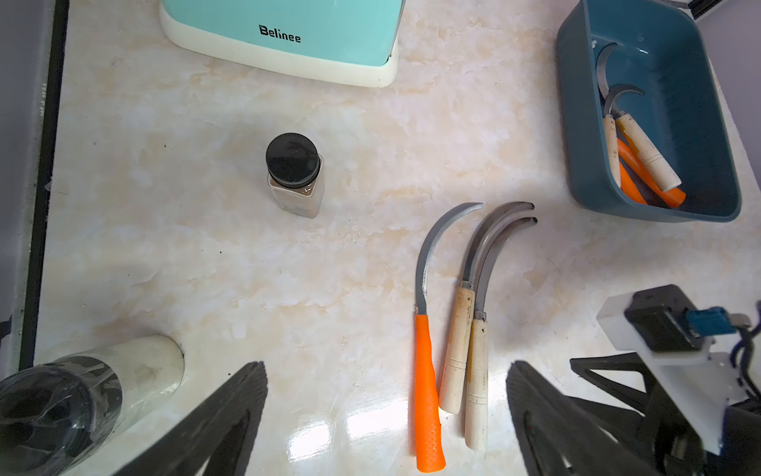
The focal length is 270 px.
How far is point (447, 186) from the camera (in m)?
0.360
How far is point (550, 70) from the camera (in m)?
0.444
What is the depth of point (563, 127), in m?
0.426
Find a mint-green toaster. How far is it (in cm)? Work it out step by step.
Location: (283, 49)
Edges: (173, 43), (397, 43)
Apparent size = 397 - 173 = 224 px
Physical size ≈ 25.6 cm
Depth = focal length × physical size / apparent size = 270 × 25.6 / 224 = 30.9 cm
